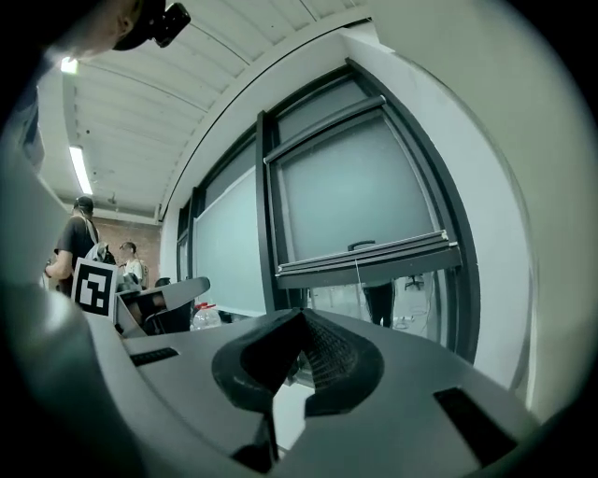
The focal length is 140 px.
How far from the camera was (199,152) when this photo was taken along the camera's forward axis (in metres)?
1.381

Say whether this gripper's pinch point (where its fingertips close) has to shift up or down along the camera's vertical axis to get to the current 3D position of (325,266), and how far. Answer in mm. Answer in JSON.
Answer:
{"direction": "down", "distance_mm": 74}

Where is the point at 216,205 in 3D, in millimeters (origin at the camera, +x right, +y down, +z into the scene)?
(-1000, -389, 1485)

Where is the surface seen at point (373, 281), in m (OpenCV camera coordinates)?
(0.293, 0.174, 0.528)

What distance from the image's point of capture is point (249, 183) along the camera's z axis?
3.709ft

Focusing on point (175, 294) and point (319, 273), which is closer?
point (175, 294)

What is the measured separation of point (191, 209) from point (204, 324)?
1.721 m

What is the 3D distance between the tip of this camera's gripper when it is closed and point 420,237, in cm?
57.6

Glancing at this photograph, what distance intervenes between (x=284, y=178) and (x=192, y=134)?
1.682 metres

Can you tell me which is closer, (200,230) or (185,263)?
(200,230)

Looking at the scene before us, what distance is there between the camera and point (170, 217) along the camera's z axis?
2228mm

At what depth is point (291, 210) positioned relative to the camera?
2.855 ft

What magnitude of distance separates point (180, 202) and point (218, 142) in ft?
5.602

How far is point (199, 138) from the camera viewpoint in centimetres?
127.8

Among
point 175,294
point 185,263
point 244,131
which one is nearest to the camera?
point 175,294

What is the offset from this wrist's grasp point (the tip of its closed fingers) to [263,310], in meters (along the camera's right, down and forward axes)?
(-0.257, 0.449, 0.803)

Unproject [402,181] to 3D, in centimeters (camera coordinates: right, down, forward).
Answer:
(46.2, -26.4, 54.2)

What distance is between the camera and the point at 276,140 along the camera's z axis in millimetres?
1097

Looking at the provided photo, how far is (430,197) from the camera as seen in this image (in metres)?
0.442

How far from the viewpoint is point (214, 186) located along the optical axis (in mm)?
1770

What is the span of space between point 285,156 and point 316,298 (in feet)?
3.023

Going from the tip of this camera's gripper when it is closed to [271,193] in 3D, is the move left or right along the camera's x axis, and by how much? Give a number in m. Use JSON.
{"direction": "left", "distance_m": 0.184}

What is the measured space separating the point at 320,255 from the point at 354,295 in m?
0.271

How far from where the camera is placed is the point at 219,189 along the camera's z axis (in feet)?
5.407

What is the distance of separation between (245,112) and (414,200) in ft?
5.279

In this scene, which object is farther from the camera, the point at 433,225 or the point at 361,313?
the point at 361,313

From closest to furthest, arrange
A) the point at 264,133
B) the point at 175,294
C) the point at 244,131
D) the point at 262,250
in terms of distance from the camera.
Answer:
1. the point at 175,294
2. the point at 262,250
3. the point at 264,133
4. the point at 244,131
